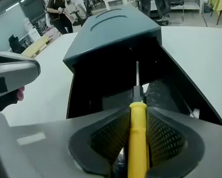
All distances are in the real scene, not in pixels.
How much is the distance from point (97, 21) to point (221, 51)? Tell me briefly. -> The straight-line distance between point (97, 21) and point (221, 51) is 28.7cm.
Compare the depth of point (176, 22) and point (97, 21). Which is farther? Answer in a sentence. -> Comparing how far point (176, 22) and point (97, 21) are from the camera, the farther is point (176, 22).
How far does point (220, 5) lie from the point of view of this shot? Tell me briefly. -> The distance between the lens and point (220, 5) is 60.3cm.
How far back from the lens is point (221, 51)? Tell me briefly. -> The range from the camera to point (221, 51) is 10.9cm.
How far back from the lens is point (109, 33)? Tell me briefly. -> The picture puts point (109, 33) at a depth of 13.8cm.
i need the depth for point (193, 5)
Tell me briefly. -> Point (193, 5) has a depth from the camera of 135.6cm.
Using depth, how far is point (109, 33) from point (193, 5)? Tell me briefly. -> The distance of point (109, 33) from point (193, 5) is about 308.5cm.
